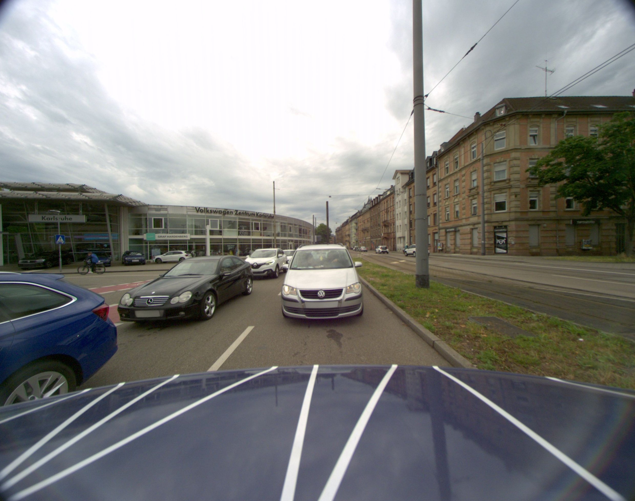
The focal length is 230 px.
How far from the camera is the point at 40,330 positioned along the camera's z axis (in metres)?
2.11

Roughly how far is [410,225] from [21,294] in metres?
50.1

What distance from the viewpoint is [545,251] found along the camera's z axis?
25389 millimetres

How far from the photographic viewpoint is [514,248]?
83.1 feet

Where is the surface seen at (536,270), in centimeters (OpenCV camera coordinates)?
(1332, 119, 1430)

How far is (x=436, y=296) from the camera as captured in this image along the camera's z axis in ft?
22.6

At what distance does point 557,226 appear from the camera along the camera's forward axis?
25.3 metres

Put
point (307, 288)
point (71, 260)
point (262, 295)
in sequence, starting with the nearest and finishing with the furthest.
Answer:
point (307, 288)
point (262, 295)
point (71, 260)

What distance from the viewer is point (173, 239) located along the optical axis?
29.6m

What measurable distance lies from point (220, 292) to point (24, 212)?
34.3 meters

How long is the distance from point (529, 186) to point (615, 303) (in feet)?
82.9

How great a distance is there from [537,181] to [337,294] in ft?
106

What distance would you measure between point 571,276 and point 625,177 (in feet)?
36.8

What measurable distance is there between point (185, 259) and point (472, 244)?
35.4 metres

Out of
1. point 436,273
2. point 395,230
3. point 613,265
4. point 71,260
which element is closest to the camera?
point 436,273

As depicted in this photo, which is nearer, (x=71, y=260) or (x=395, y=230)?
(x=71, y=260)

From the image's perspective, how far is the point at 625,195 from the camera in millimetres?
18109

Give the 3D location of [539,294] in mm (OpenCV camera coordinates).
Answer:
(7114, 1424, 7529)

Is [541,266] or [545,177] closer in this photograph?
[541,266]

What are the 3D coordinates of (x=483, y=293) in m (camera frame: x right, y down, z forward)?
(5.55, 1.44, 7.85)

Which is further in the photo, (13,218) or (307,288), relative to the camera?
(13,218)

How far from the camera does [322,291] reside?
447cm

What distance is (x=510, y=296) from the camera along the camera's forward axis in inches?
286
